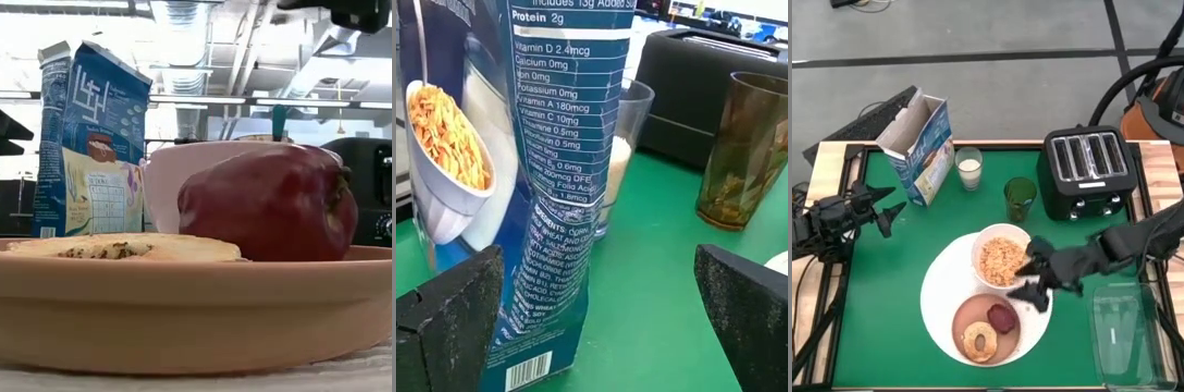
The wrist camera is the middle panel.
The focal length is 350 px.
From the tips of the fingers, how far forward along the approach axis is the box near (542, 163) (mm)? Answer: 31 millimeters.
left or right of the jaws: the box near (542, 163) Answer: Left.
